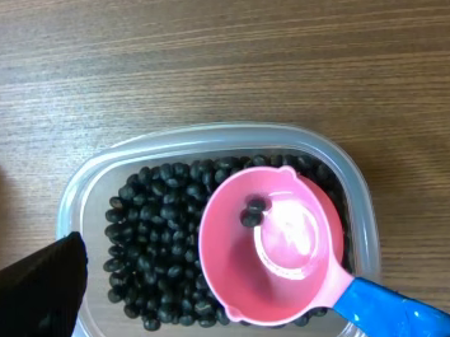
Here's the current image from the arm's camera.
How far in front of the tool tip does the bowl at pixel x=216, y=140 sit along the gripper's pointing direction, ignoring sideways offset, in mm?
Roughly 103 millimeters.
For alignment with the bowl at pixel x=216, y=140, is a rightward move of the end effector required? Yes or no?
No
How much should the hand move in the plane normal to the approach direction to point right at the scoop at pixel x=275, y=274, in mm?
Move the gripper 7 millimeters left and 96 millimeters down.
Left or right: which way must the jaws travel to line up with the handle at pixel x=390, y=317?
My answer: right.
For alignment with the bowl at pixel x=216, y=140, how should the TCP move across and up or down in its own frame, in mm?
The alignment correction needed for the bowl at pixel x=216, y=140 in the gripper frame is 34 millimeters left and 26 millimeters down.
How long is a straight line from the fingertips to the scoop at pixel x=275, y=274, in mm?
About 130 millimeters.
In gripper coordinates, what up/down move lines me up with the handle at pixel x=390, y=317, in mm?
Move 76 millimeters down.
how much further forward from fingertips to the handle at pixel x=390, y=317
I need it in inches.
The handle at pixel x=390, y=317: 1.8 inches.
